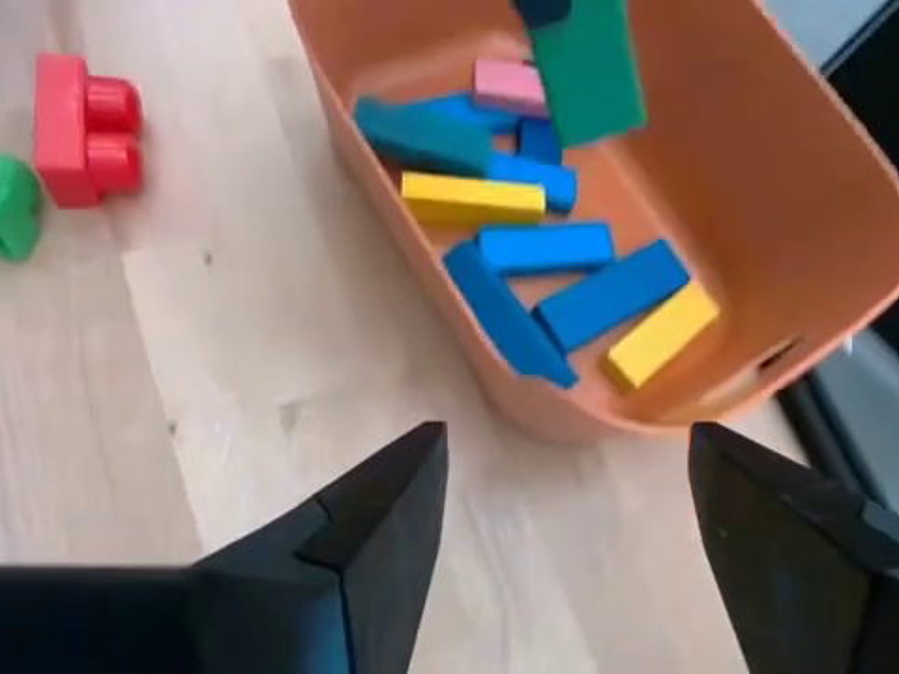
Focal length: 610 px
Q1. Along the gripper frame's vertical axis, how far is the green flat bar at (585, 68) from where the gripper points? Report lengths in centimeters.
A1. 6.9 centimeters up

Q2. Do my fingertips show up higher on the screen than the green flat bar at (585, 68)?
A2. No

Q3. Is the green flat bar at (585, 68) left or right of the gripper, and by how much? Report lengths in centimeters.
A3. 1.1 centimeters to the right

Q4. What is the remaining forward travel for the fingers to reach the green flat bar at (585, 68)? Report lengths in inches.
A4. Around 4.2 inches

